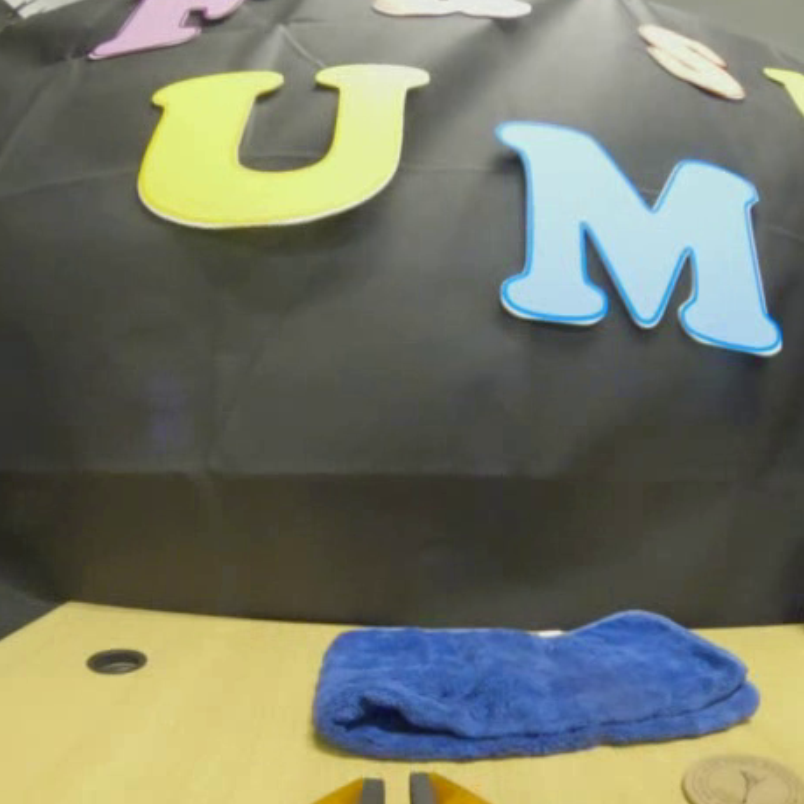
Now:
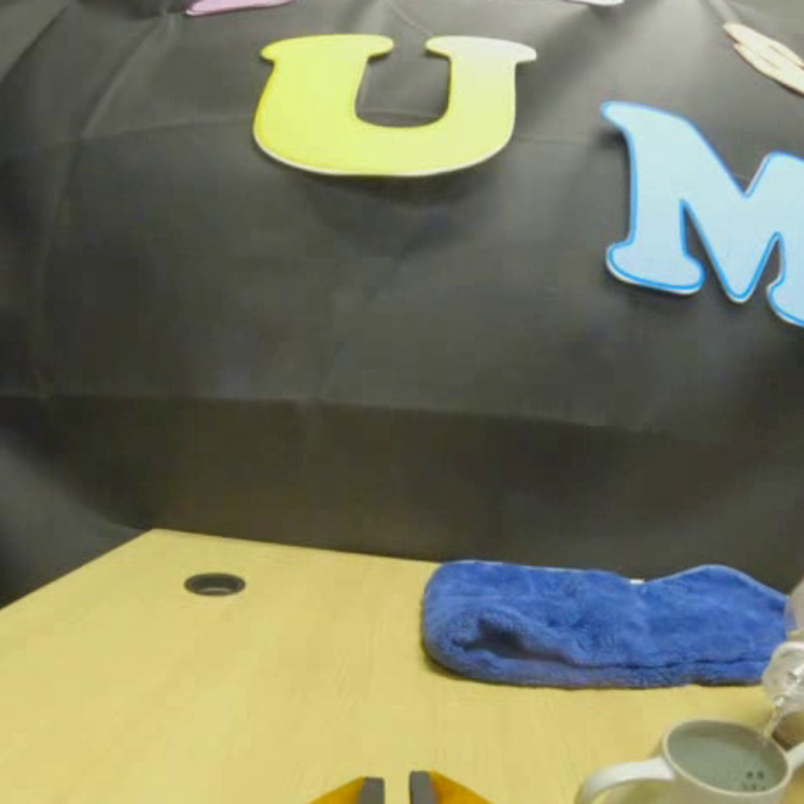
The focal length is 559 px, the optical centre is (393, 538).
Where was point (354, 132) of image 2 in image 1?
[236, 180]
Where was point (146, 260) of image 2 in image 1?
[37, 330]
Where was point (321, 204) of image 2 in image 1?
[205, 259]
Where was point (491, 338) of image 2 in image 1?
[382, 390]
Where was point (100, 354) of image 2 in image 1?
[0, 429]
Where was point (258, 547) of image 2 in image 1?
[164, 620]
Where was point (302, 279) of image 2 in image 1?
[187, 342]
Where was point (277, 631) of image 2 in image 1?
[173, 709]
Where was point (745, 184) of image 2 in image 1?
[652, 199]
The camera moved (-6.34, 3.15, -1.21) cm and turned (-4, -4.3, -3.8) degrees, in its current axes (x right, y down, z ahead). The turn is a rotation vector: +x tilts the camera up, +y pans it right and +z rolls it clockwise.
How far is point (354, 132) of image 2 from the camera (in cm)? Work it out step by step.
Same point in image 1: (236, 180)
Lens distortion: too large to triangulate
Depth by eye ≈ 48.1 cm
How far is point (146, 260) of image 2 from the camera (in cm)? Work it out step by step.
Same point in image 1: (37, 330)
Lens distortion: too large to triangulate
Depth by eye ≈ 51.5 cm
